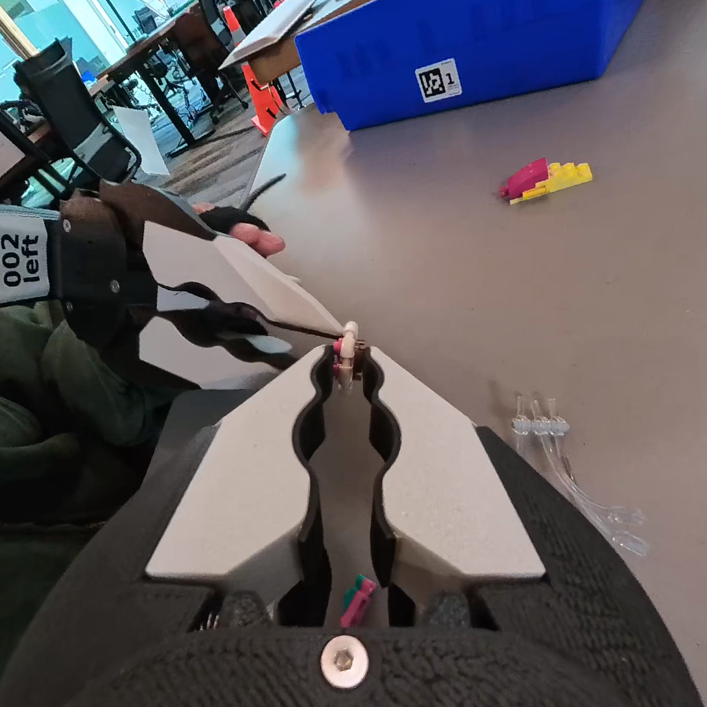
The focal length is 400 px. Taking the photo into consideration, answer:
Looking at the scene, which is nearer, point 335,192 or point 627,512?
point 627,512

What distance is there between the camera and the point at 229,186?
9.412 ft

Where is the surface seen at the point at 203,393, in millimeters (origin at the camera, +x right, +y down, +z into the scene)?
(-116, 32, 303)

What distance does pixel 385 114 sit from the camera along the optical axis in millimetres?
449

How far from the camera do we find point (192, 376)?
7.17 inches

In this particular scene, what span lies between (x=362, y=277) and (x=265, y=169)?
32.7 centimetres

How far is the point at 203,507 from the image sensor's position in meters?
0.073

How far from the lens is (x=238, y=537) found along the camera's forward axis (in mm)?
67

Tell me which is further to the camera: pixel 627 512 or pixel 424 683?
pixel 627 512

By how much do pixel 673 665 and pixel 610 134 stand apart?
1.077 ft

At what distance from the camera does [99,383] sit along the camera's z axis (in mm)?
305

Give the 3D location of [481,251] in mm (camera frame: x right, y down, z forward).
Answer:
(82, -64, 265)

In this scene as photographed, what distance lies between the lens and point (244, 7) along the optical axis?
429.2cm

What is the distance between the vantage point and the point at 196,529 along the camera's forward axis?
2.70 inches

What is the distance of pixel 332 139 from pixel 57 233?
14.93 inches

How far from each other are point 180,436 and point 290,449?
0.232 metres

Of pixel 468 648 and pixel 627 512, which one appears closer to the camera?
pixel 468 648
